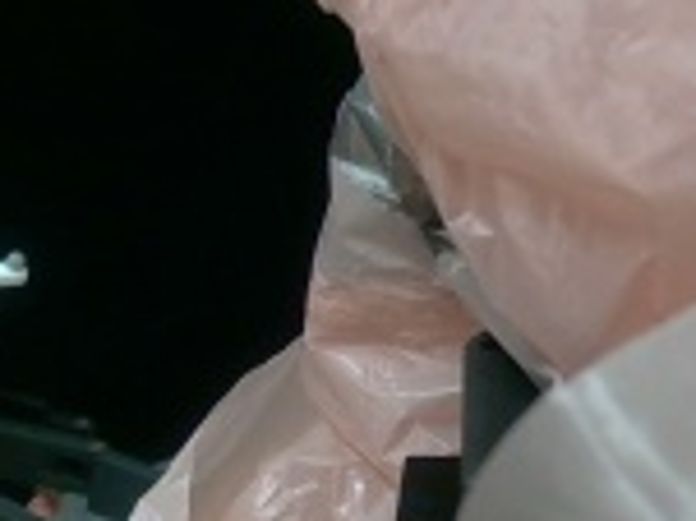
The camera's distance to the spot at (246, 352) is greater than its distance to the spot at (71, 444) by 1.05 m.
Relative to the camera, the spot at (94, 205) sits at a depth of 1.30 m.
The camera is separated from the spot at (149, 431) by 1.39 m.
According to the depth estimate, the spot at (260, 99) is 1.36 m from the camera.
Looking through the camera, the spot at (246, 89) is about 1.35 m away.
